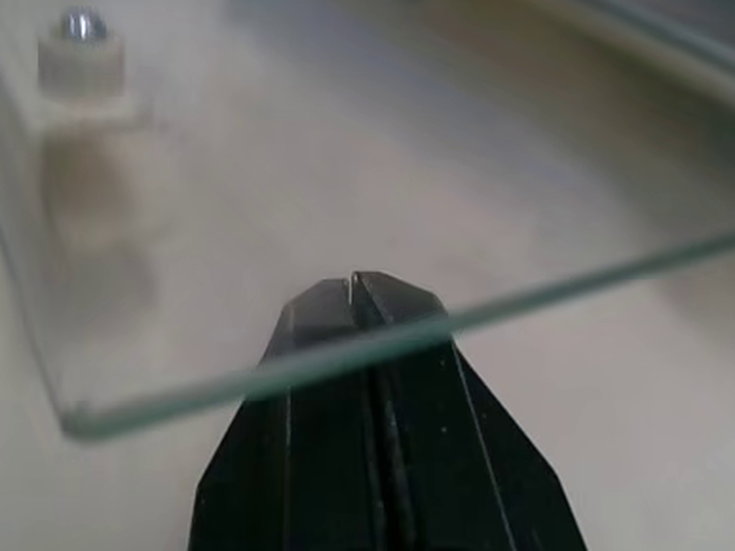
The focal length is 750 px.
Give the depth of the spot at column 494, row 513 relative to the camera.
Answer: 6.2cm
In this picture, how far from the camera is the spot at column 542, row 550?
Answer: 6.1cm
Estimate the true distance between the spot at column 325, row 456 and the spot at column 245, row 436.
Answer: 0.8cm
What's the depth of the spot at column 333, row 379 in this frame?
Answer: 7.2cm
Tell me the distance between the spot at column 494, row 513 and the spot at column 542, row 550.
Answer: 0.4cm
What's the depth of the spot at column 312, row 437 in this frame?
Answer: 6.5cm
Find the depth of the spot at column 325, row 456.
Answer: 6.4cm
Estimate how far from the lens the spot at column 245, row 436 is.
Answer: 6.8cm
